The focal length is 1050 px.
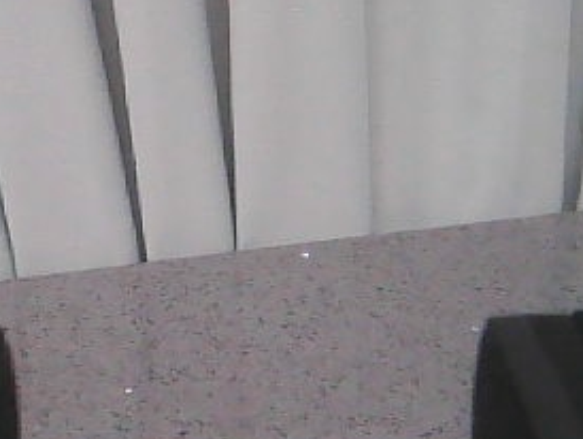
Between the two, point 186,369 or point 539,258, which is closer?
point 186,369

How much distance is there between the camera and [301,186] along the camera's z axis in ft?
2.215

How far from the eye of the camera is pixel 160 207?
663mm

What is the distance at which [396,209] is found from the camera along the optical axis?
71.2cm

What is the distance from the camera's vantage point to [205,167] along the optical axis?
654 millimetres

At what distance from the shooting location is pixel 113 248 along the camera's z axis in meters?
0.673

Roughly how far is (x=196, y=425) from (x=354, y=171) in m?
0.205

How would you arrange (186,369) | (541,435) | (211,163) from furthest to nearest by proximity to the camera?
(211,163)
(186,369)
(541,435)

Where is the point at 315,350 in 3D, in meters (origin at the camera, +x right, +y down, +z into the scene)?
(0.014, 0.073, 0.602)

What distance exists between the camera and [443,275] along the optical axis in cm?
66.2

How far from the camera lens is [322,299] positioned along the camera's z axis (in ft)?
2.116

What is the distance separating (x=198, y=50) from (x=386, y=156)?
6.08 inches

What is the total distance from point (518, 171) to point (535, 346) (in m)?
0.611

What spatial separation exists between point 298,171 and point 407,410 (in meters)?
0.176

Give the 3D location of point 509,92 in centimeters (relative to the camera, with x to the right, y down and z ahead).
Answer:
(13.8, -8.0, 67.0)

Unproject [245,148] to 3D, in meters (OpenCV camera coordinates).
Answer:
(-0.028, -0.044, 0.649)

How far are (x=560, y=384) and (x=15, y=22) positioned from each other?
529 millimetres

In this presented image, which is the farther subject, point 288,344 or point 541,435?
point 288,344

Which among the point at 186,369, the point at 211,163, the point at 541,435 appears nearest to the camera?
the point at 541,435

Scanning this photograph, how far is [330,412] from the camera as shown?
1.839 ft

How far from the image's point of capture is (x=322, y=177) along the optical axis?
26.57 inches

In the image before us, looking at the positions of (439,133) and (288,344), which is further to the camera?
(439,133)

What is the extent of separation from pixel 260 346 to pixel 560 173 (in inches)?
9.55
